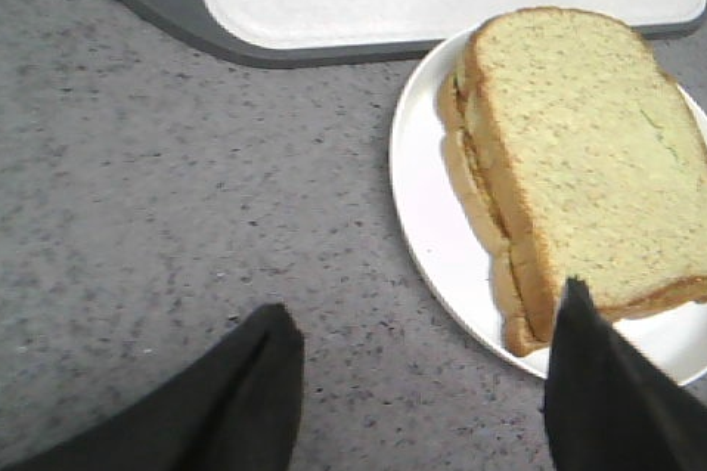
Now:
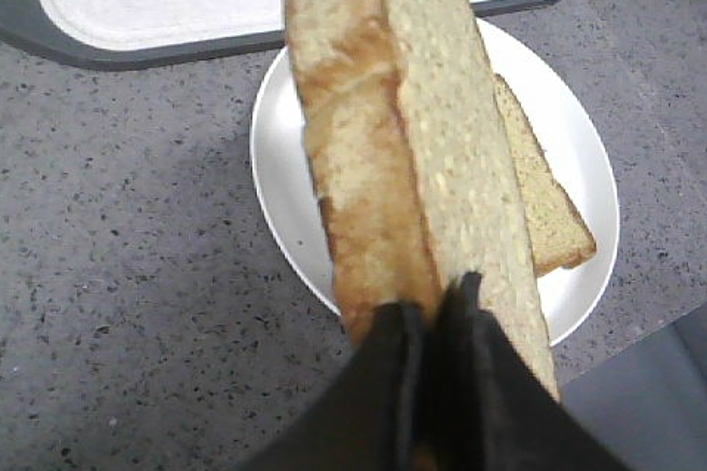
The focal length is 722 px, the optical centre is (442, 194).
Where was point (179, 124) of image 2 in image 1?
[320, 124]
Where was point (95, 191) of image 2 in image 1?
[237, 181]
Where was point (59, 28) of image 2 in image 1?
[219, 24]
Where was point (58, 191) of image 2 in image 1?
[203, 178]
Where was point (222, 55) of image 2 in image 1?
[364, 61]
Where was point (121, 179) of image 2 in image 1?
[263, 172]
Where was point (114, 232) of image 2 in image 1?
[252, 223]
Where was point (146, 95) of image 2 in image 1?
[290, 94]
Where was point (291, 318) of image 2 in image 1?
[415, 326]
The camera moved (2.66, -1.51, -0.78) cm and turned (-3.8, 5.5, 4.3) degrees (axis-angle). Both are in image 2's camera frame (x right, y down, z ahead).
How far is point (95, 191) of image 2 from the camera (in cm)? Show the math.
Same point in image 1: (237, 181)
Lens distortion: small
Corrected for the turn = (237, 181) rotated by (3.8, -5.5, -4.3) degrees = (157, 150)
Parallax in x = 157 - 95 = 62 px
Pixels from centre = 157 - 442 = -285 px
Depth = (focal length * move right - pixels from centre * move ahead) / parallax = (722 * 2.66 - (-285) * (-0.78)) / 62 = (1920.52 - 222.3) / 62 = 1698.22 / 62 = 27.4 cm
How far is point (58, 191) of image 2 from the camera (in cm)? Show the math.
Same point in image 1: (203, 178)
Lens distortion: small
Corrected for the turn = (203, 178) rotated by (3.8, -5.5, -4.3) degrees = (120, 150)
Parallax in x = 120 - 58 = 62 px
Pixels from centre = 120 - 442 = -322 px
Depth = (focal length * move right - pixels from centre * move ahead) / parallax = (722 * 2.66 - (-322) * (-0.78)) / 62 = (1920.52 - 251.16) / 62 = 1669.36 / 62 = 26.9 cm
